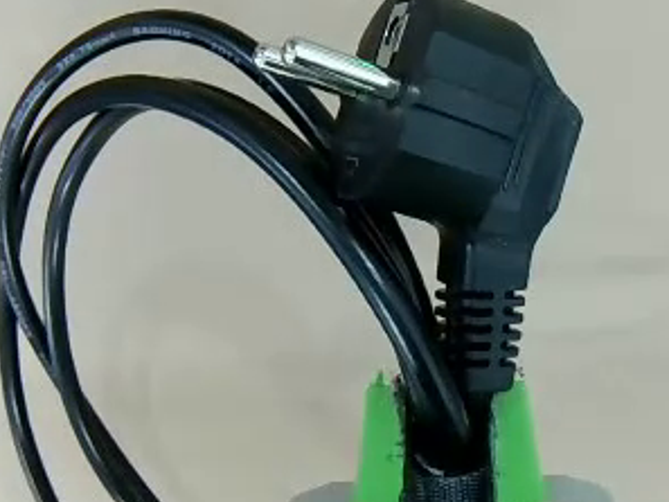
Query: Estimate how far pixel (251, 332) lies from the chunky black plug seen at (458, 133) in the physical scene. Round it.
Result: 23 centimetres
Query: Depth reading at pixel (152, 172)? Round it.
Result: 32 centimetres
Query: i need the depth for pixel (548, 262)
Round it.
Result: 30 centimetres
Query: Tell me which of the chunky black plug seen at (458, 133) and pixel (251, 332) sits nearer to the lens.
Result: the chunky black plug seen at (458, 133)
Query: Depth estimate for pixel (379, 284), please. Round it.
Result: 13 centimetres
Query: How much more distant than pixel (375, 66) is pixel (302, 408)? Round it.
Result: 23 centimetres
